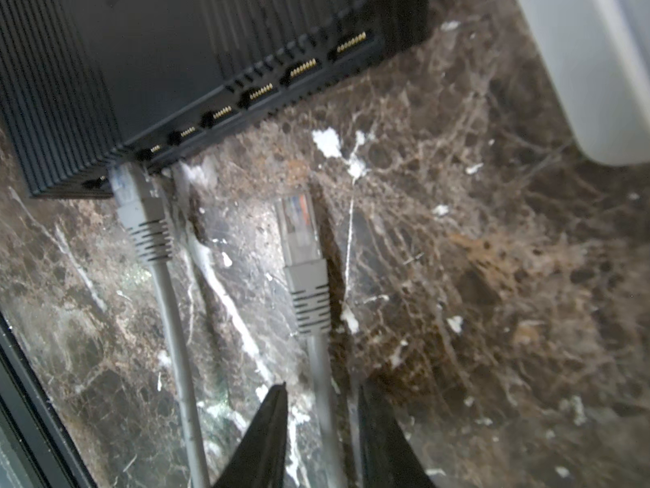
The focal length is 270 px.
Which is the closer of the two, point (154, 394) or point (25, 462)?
point (154, 394)

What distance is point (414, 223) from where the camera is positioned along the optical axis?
8.5 cm

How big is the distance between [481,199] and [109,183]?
0.134 meters

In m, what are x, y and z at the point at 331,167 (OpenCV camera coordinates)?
(0.002, -0.024, 0.090)

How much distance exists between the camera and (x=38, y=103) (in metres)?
0.090

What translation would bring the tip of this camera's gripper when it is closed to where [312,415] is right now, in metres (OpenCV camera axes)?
(-0.003, 0.013, 0.013)

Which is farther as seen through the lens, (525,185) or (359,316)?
(359,316)

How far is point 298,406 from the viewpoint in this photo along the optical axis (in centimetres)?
10.9

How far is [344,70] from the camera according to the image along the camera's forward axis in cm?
7.8

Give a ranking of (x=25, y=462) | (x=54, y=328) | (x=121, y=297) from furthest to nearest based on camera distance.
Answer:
(x=25, y=462) > (x=54, y=328) > (x=121, y=297)

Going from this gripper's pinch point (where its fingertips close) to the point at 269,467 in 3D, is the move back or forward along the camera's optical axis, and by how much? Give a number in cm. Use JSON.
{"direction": "back", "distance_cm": 2.7}

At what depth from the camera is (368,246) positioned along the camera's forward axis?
0.296 ft

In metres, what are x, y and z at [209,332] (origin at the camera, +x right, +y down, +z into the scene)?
(-0.049, 0.035, 0.116)

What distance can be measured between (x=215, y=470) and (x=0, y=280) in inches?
6.42

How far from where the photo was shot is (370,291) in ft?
0.304

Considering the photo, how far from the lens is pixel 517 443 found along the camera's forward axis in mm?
86

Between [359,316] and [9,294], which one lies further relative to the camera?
[9,294]

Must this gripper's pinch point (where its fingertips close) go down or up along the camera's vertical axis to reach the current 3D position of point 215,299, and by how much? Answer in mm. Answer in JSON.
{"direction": "up", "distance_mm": 28}

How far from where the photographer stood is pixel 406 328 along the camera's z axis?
0.091 meters

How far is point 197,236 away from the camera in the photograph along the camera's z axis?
0.110m

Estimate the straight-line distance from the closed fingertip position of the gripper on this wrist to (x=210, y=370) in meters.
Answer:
0.054

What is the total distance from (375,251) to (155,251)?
78 mm

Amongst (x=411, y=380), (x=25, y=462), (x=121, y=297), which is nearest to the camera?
(x=411, y=380)

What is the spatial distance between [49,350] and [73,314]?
35 mm

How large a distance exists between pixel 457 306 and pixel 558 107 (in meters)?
0.056

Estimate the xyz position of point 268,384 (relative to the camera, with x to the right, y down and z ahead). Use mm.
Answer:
(-23, 53, 111)

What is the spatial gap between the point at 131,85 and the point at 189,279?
6.8 centimetres
